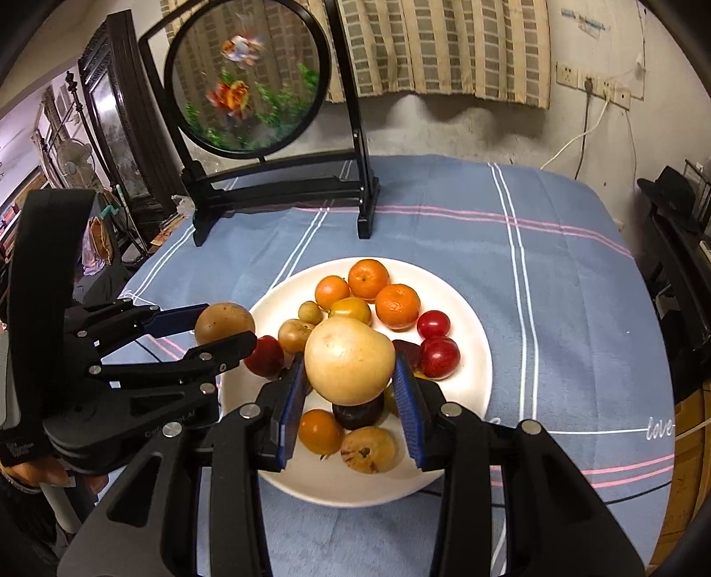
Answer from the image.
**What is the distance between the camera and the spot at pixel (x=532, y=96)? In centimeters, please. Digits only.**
51.6

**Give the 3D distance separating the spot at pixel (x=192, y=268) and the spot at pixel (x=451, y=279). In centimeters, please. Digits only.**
41.9

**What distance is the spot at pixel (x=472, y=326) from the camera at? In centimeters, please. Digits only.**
23.6

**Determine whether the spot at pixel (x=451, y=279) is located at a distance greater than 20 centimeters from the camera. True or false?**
True

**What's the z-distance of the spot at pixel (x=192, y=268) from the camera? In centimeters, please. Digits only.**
42.7

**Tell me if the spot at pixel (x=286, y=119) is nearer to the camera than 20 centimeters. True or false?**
False

